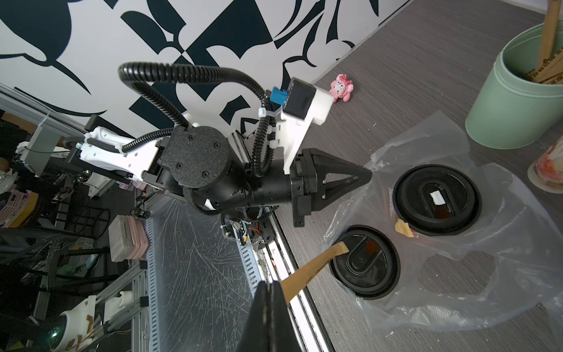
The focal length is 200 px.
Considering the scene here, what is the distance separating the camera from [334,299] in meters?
0.408

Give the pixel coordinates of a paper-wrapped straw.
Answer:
[313, 267]

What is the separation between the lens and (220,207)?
0.749 ft

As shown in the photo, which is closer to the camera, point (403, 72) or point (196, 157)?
point (196, 157)

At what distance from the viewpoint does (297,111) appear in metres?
0.201

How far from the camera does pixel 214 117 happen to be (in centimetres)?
66.8

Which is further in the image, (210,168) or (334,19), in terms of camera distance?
(334,19)

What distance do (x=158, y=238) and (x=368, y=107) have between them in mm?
802

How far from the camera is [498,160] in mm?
360

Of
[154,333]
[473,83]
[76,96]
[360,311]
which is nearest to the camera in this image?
[360,311]

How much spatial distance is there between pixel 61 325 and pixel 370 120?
1132 millimetres

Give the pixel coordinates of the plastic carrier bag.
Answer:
(524, 237)

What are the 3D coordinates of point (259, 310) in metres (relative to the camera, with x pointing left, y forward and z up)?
(0.004, 0.076, -0.047)

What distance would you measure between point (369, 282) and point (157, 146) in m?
0.348

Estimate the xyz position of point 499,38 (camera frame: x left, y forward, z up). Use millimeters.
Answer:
(-495, 427, 280)

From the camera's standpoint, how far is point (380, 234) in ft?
0.845

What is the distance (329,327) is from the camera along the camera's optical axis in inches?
15.56

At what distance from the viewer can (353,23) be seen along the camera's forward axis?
623mm

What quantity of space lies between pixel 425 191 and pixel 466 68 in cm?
38.9
